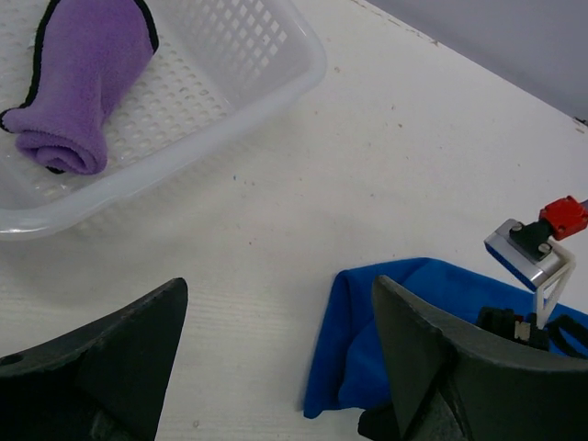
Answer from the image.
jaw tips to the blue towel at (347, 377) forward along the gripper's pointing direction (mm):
24
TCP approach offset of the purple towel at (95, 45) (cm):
17
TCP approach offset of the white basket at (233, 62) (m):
0.25
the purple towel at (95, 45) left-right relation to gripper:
left
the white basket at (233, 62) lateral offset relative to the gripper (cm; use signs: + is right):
-5
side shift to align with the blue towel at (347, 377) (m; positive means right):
+0.05
